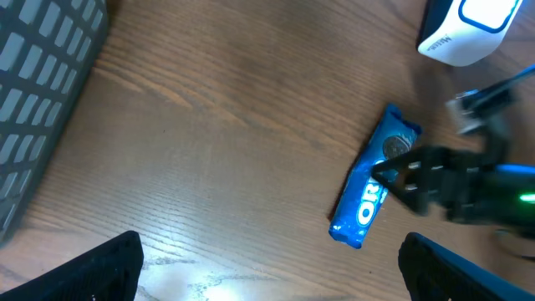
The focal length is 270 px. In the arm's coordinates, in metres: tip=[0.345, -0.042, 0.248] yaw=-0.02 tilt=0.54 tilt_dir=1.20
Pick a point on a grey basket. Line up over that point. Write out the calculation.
Grey basket: at (53, 29)
Spot straight below the gripper: (228, 186)
Offset right in the image ≈ -0.149 m
Offset up in the image ≈ 0.136 m
Image right, in the arm's axes = (cos(yaw), sin(yaw)) = (cos(-0.02), sin(-0.02)) = (1.000, -0.020)
Image up, in the arm's axes = (-sin(yaw), cos(yaw)) = (0.020, 1.000)
Move = offset right · image right + offset up · image up = -0.149 · (1.000, -0.020) + 0.136 · (0.020, 1.000) = (-0.146, 0.139) m
New position = tip + move = (0.345, -0.042) + (-0.146, 0.139) = (0.199, 0.097) m
Distance to move = √((-0.146)² + 0.139²) = 0.202 m
Already lined up (within 0.02 m)? 0.202 ≥ 0.02, so no
